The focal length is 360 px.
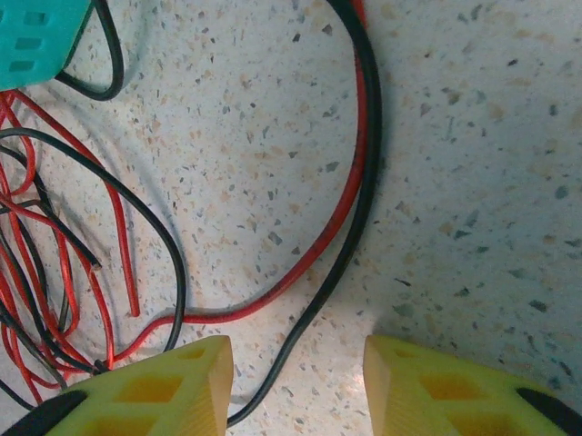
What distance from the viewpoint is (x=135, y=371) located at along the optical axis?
72 mm

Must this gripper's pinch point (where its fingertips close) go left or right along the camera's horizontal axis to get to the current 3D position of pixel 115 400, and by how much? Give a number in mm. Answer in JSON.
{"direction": "left", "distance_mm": 33}

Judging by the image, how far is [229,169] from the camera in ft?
0.354

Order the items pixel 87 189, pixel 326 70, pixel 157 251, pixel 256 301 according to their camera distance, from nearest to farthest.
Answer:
pixel 326 70 < pixel 256 301 < pixel 157 251 < pixel 87 189

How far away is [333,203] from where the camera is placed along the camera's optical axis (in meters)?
0.090

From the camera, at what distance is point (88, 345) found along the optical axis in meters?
0.199

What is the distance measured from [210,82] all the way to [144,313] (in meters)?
0.105

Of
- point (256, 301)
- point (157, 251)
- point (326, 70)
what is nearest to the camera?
point (326, 70)

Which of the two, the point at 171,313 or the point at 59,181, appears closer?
the point at 171,313

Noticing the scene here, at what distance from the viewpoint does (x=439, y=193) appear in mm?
75

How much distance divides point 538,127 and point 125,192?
122 millimetres

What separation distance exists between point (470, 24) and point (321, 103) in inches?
1.34

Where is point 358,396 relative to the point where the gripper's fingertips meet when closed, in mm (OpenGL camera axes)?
(17, -15, -7)

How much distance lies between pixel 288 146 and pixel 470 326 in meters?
0.061

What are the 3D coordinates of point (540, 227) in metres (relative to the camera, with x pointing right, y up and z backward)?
(0.047, -0.001, -0.067)

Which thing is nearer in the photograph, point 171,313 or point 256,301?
point 256,301

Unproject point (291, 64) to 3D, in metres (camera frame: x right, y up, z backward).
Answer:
(0.000, 0.039, -0.088)

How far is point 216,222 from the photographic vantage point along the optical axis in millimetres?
116

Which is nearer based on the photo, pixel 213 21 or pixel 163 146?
pixel 213 21

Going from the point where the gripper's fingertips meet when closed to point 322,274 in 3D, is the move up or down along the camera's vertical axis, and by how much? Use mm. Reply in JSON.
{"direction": "up", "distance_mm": 20}

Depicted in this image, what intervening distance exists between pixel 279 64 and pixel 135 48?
2.38 inches

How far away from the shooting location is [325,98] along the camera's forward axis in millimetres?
85

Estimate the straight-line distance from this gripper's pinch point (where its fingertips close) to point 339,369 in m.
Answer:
0.016

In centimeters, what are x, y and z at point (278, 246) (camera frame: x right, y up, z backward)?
(-0.4, -0.7, -10.4)

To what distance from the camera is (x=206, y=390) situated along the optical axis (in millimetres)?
70

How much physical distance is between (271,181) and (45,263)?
0.180m

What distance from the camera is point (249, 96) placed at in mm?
97
